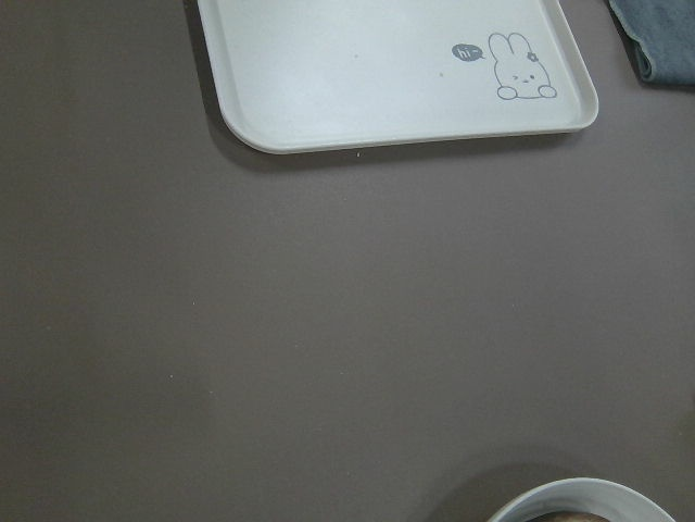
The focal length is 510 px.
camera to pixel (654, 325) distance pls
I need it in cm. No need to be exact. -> 38 cm
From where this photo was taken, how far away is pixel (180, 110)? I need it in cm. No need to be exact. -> 31 cm
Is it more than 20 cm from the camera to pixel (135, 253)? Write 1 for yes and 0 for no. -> 1
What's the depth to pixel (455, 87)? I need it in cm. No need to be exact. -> 38 cm
